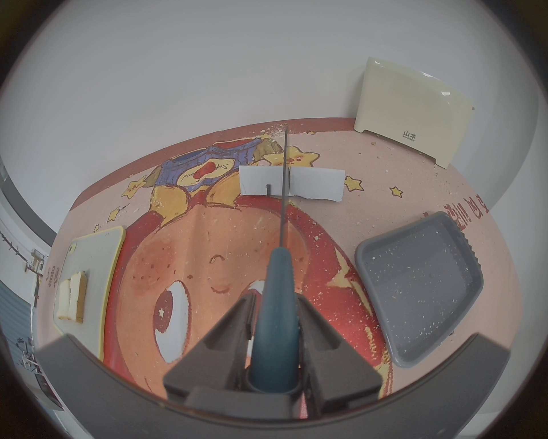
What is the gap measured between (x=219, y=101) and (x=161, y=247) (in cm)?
32.0

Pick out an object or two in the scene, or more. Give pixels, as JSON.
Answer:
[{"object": "grey tray", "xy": [419, 286]}, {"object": "toaster", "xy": [411, 111]}, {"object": "cutting board", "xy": [92, 257]}, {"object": "knife", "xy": [284, 188]}]

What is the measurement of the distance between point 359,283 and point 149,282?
198 mm

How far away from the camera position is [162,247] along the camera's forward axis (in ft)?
0.465

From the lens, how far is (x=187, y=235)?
147 millimetres

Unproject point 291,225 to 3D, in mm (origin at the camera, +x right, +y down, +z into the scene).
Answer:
(18, 5, 144)

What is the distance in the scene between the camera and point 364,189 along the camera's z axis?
16.5 cm

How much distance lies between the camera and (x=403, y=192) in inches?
6.22

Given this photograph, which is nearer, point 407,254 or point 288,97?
point 407,254

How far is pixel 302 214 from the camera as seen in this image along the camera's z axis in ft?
0.494

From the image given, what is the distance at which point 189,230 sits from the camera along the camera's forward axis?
15.0 cm

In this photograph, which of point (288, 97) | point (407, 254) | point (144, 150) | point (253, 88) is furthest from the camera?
point (144, 150)

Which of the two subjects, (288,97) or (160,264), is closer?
(160,264)

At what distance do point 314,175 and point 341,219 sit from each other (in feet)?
0.174

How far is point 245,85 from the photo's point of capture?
24.6 centimetres

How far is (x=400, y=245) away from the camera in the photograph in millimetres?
114

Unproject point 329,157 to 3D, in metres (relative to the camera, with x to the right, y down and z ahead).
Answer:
(0.085, -0.096, 0.210)

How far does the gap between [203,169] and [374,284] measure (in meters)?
0.264
